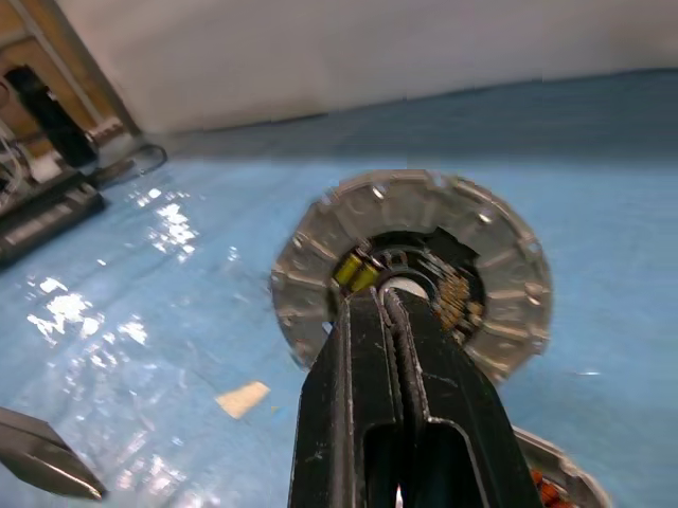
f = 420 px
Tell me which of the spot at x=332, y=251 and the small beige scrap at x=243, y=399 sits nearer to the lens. spot at x=332, y=251
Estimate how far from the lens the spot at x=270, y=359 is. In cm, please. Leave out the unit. 27.3
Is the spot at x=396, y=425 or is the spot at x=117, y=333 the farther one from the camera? spot at x=117, y=333
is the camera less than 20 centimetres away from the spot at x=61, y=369 no
